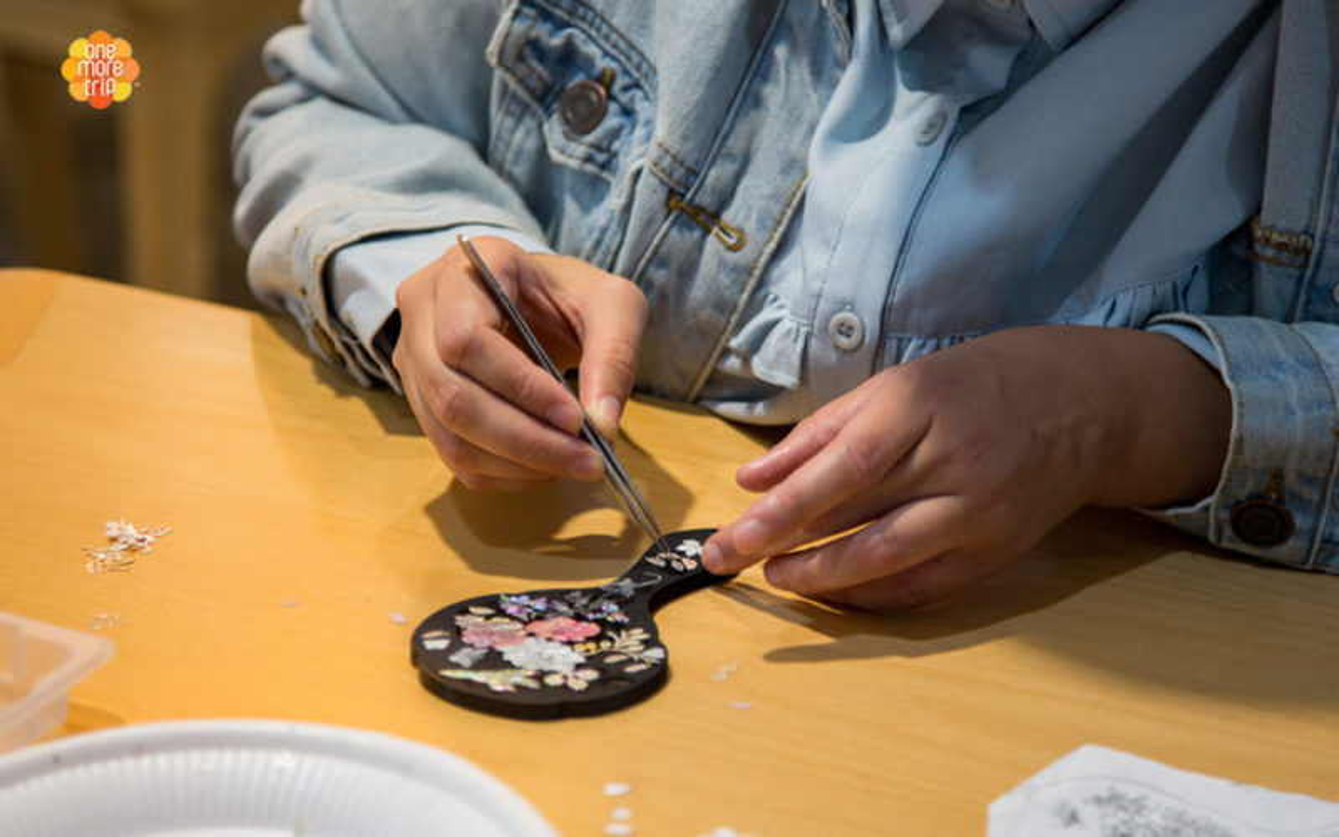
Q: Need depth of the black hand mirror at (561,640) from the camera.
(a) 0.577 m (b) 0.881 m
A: a
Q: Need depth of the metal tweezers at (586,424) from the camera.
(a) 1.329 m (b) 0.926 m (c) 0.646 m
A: c
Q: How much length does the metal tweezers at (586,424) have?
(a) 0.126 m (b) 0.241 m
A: a
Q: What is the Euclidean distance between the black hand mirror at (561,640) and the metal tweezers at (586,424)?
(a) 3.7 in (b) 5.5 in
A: a
